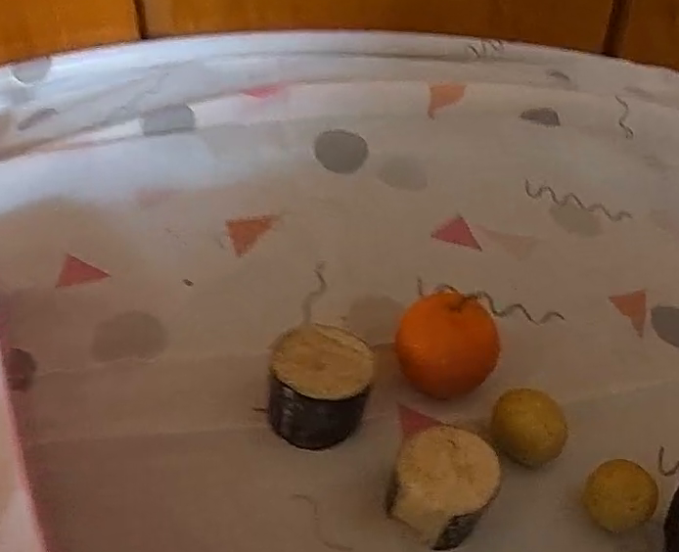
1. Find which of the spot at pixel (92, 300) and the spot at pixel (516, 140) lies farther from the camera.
the spot at pixel (516, 140)
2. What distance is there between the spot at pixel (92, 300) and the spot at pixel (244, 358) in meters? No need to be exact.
0.08 m
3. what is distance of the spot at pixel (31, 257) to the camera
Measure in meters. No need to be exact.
0.27 m
